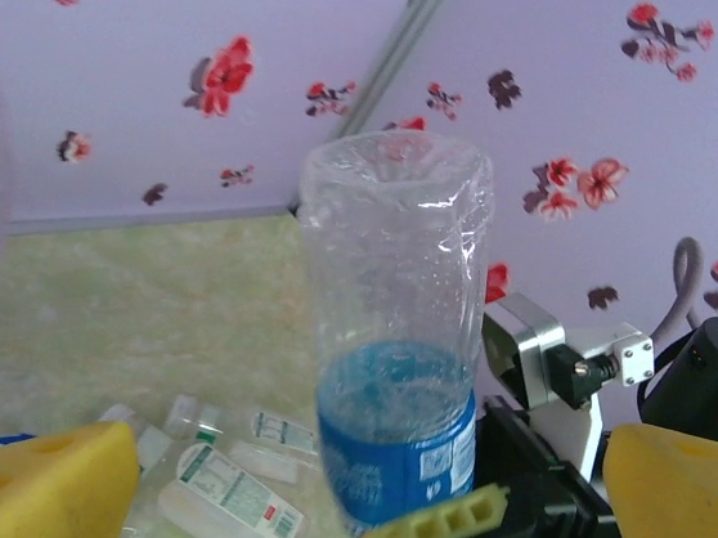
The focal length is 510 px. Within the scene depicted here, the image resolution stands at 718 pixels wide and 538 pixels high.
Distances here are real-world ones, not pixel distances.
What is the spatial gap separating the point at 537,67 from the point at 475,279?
25.77 inches

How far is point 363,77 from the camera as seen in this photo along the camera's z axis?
84.1 cm

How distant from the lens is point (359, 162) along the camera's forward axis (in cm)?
16.5

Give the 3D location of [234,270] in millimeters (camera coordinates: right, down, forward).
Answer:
(-180, 3, 737)

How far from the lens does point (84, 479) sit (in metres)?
0.08

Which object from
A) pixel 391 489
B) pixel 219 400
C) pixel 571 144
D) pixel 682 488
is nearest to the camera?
pixel 682 488

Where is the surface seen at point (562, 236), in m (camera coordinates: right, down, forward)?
(0.295, -0.047, 0.725)

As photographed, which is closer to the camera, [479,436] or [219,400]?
[479,436]

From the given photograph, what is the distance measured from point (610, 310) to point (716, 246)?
0.15 metres

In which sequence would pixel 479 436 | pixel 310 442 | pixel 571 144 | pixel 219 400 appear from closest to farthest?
pixel 479 436 → pixel 310 442 → pixel 219 400 → pixel 571 144

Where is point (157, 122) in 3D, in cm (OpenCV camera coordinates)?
(-25.7, -18.7, 64.2)

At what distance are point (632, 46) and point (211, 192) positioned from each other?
633mm

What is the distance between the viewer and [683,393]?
0.23 meters

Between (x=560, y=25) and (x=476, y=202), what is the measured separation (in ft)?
2.17

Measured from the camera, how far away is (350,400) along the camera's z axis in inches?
7.19

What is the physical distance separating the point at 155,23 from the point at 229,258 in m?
0.33

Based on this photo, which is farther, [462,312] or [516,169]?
[516,169]

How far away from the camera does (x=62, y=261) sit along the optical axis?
585 mm

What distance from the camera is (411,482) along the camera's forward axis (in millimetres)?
188

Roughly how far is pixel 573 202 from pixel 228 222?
525 mm

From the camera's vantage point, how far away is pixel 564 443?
0.768 feet

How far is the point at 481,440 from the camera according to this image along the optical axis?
25.0cm

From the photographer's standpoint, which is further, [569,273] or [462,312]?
[569,273]
